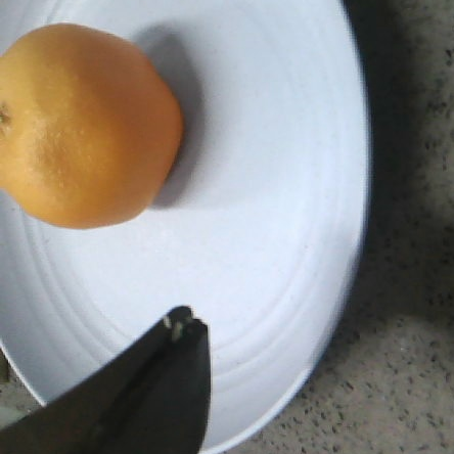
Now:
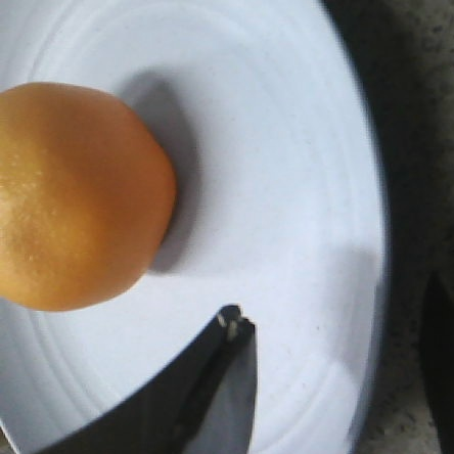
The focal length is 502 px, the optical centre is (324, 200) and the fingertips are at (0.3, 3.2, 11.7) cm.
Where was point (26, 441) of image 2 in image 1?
[28, 368]
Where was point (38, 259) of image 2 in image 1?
[65, 173]
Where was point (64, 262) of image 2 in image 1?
[88, 177]
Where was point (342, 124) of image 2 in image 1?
[334, 64]
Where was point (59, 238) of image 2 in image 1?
[85, 156]
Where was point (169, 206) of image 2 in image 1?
[177, 140]
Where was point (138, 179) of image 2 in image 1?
[153, 112]
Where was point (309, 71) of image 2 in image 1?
[306, 21]
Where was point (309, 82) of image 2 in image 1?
[305, 31]
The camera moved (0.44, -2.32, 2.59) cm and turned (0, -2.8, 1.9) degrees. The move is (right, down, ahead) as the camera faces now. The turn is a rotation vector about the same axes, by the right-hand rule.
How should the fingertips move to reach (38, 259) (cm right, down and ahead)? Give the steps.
Match in image 1: (65, 173)
Lens distortion: small
With the camera's turn undone = (65, 173) rotated by (0, 2.8, -1.9) degrees = (95, 182)
Parallax in y = 182 − 259 = -77 px
Pixels from centre = 182 − 200 = -18 px
Depth = (focal length × move down − pixels from centre × move ahead) / parallax = (502 × (-2.32) − (-18) × 2.59) / (-77) = (-1164.64 − (-46.62)) / (-77) = -1118.02 / (-77) = 14.5 cm
Right of the camera = (x − centre x) × depth / focal length = (38 − 324) × 14.5 / 502 = -8.3 cm
Down from the camera = (y − centre y) × depth / focal length = (259 − 200) × 14.5 / 502 = 1.7 cm
Offset = (right, down, depth) − fingertips = (-8.3, 1.7, 14.5) − (0.3, 3.2, 11.7) = (-8.6, -1.5, 2.8) cm
Between the fingers? no
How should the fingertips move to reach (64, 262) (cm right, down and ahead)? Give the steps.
Match in image 1: (88, 177)
Lens distortion: small
With the camera's turn undone = (88, 177) rotated by (0, 2.8, -1.9) degrees = (117, 185)
Parallax in y = 185 − 262 = -77 px
Pixels from centre = 185 − 200 = -15 px
Depth = (focal length × move down − pixels from centre × move ahead) / parallax = (502 × (-2.32) − (-15) × 2.59) / (-77) = (-1164.64 − (-38.85)) / (-77) = -1125.79 / (-77) = 14.6 cm
Right of the camera = (x − centre x) × depth / focal length = (64 − 324) × 14.6 / 502 = -7.6 cm
Down from the camera = (y − centre y) × depth / focal length = (262 − 200) × 14.6 / 502 = 1.8 cm
Offset = (right, down, depth) − fingertips = (-7.6, 1.8, 14.6) − (0.3, 3.2, 11.7) = (-7.9, -1.4, 2.9) cm
Between the fingers? no
